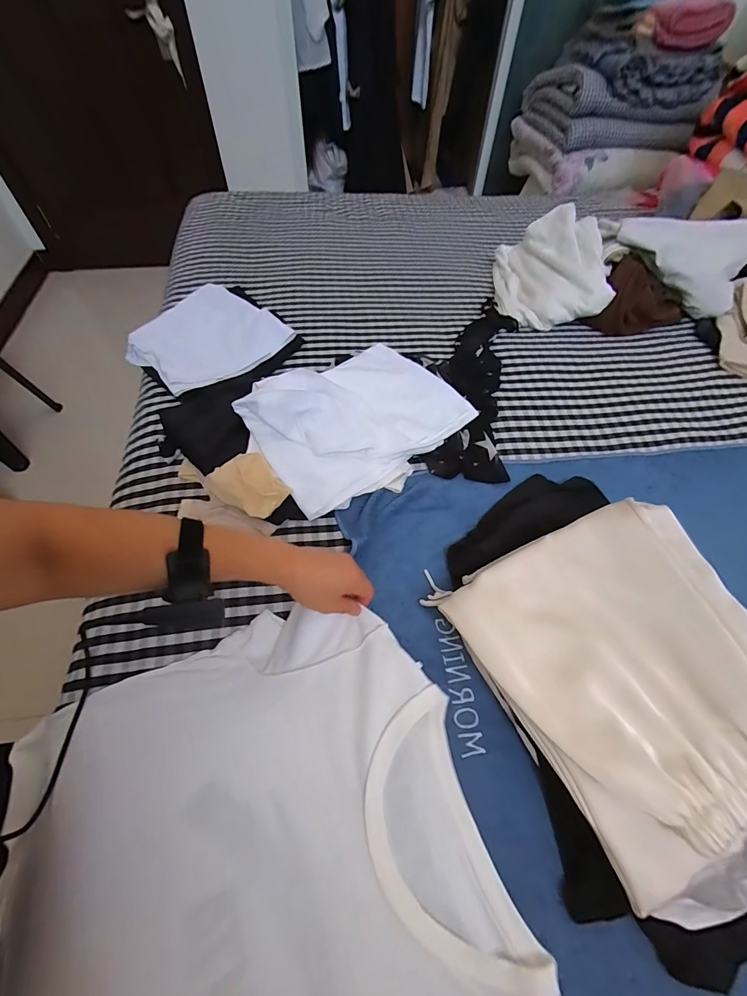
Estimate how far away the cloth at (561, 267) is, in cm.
91.5
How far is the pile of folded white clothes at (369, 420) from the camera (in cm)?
64.7
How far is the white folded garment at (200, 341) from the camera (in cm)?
77.9
